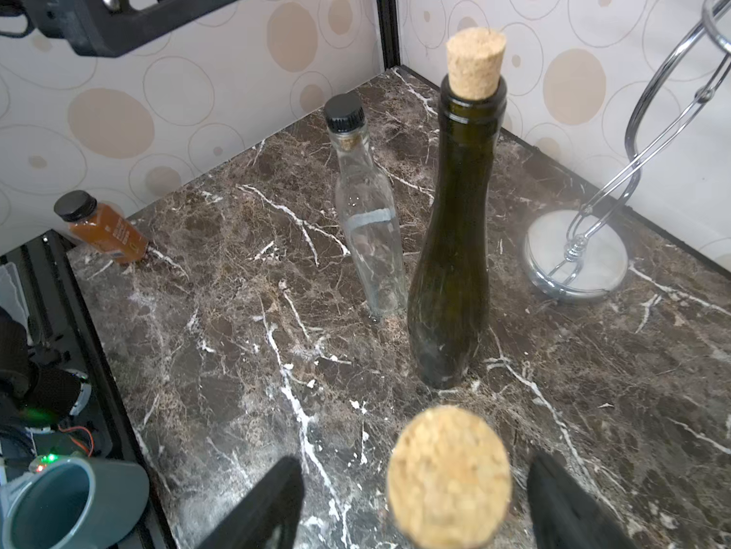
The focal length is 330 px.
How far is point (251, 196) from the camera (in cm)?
56.3
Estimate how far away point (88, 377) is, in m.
0.411
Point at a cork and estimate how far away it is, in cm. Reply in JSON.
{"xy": [476, 47], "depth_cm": 11.8}
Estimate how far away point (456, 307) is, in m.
0.235
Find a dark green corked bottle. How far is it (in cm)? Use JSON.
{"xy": [447, 308], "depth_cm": 23.7}
